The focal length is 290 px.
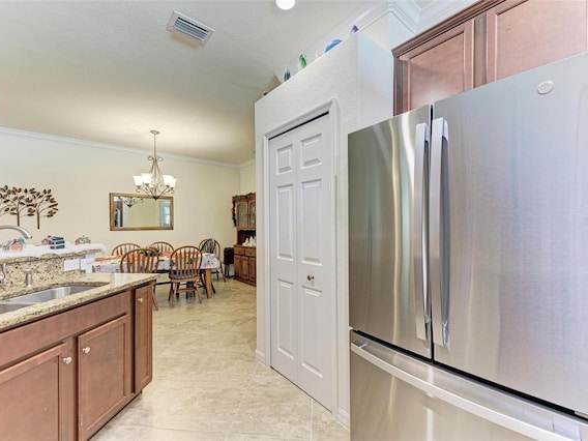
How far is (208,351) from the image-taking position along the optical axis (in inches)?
115

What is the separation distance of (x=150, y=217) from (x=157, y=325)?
291cm

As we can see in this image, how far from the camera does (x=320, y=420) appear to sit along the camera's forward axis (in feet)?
6.21

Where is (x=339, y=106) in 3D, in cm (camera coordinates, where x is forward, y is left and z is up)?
(188, -29, 74)

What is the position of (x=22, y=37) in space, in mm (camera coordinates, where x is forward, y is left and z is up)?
(2326, 2221, 1492)

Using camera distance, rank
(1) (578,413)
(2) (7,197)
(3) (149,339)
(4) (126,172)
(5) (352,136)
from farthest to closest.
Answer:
(4) (126,172), (2) (7,197), (3) (149,339), (5) (352,136), (1) (578,413)

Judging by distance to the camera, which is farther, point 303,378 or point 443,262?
point 303,378

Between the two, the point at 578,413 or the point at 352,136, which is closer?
the point at 578,413

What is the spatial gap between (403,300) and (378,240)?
0.28 m

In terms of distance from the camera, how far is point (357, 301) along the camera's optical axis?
1.48 metres

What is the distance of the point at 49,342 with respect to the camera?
4.63 ft

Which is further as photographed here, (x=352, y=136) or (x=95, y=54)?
(x=95, y=54)

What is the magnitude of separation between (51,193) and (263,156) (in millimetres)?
4339

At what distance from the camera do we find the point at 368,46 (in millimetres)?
1789

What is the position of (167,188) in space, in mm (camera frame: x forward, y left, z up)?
(5565, 2463, 612)

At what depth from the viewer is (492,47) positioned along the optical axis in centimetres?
148

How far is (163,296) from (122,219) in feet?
5.63

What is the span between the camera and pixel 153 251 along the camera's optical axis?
4498 mm

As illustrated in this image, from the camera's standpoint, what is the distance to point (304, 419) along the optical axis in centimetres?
191

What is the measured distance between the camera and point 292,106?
2.27 meters

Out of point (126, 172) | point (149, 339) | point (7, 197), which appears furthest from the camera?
point (126, 172)

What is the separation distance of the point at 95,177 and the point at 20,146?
108 centimetres

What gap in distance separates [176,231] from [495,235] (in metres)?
6.19
